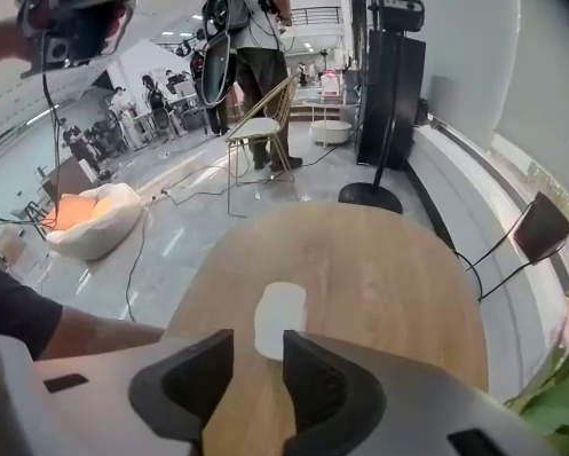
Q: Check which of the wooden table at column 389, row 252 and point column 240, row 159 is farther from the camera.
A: Point column 240, row 159 is further.
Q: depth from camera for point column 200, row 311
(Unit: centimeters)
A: It's about 22.4 centimeters away.
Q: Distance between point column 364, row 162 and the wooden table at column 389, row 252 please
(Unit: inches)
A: Approximately 59.6 inches.
